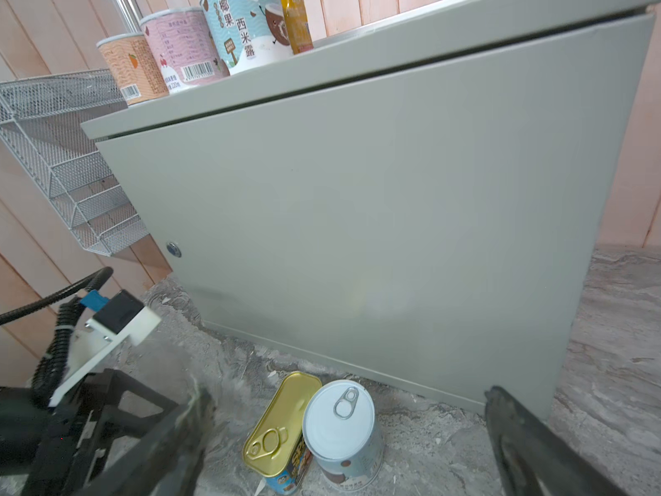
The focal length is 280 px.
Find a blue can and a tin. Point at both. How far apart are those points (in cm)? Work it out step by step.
Blue can: pixel (248, 30), depth: about 24.5 cm
Tin: pixel (342, 434), depth: about 26.7 cm
Offset across the image: about 35.8 cm
Depth offset = 26.7 - 24.5 = 2.2 cm
Distance = sqrt(offset across the image^2 + depth offset^2) = sqrt(35.8^2 + 2.2^2) = 35.9 cm
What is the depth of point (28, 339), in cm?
56.8
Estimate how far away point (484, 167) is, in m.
0.178
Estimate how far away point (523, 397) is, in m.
0.272
